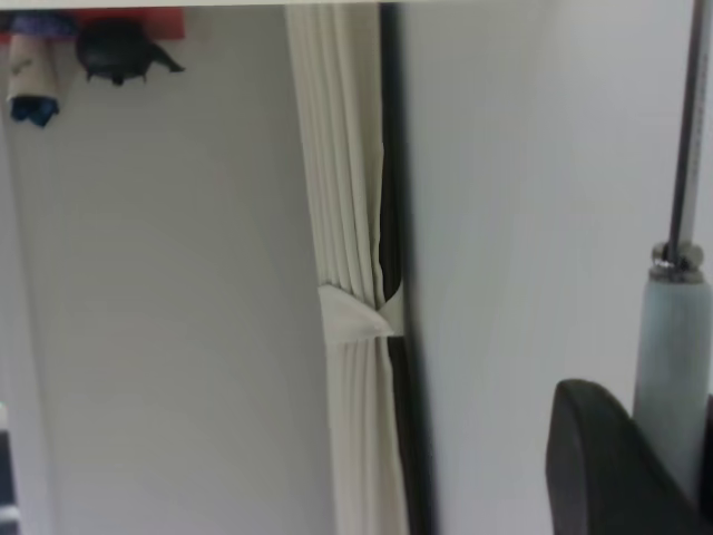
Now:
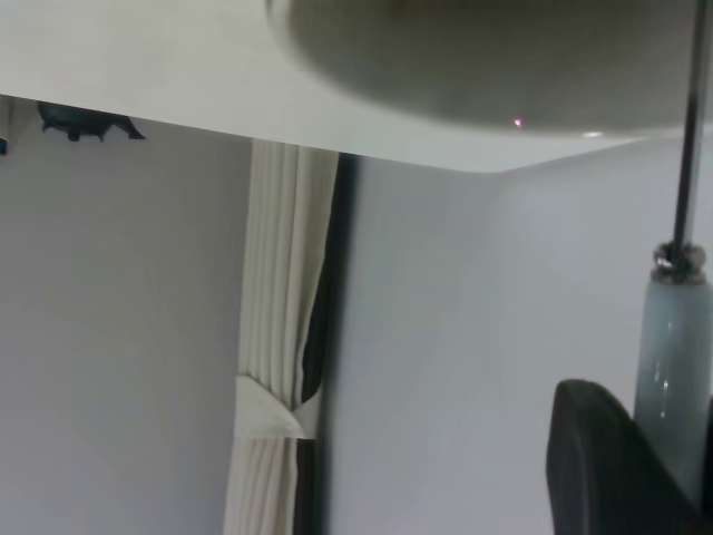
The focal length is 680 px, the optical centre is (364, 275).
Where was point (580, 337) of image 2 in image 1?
[664, 139]
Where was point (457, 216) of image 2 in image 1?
[512, 60]
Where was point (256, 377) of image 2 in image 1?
[337, 283]
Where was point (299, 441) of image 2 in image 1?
[389, 339]
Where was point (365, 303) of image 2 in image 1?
[431, 187]
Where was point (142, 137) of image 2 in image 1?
[182, 69]
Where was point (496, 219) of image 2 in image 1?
[554, 46]
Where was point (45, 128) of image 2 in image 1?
[89, 78]
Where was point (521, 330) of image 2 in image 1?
[598, 155]
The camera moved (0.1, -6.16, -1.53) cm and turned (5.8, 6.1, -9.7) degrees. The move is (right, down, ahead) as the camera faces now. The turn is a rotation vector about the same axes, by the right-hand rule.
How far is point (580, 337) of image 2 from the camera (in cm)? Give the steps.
Same point in image 1: (664, 139)
Lens distortion: small
Without the rotation = (664, 139) rotated by (-5.8, -6.1, 9.7) degrees = (590, 257)
Parallax in y = 257 - 337 = -80 px
Pixels from centre = 257 - 275 = -18 px
Depth = (focal length * move down - pixels from centre * move ahead) / parallax = (680 * (-6.16) - (-18) * (-1.53)) / (-80) = (-4188.8 - 27.54) / (-80) = -4216.34 / (-80) = 52.7 cm
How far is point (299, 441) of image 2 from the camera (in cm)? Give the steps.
Same point in image 1: (389, 339)
Lens distortion: small
Without the rotation = (389, 339) rotated by (-5.8, -6.1, 9.7) degrees = (299, 407)
Parallax in y = 407 - 441 = -34 px
Pixels from centre = 407 - 275 = 132 px
Depth = (focal length * move down - pixels from centre * move ahead) / parallax = (680 * (-6.16) - 132 * (-1.53)) / (-34) = (-4188.8 - (-201.96)) / (-34) = -3986.84 / (-34) = 117.3 cm
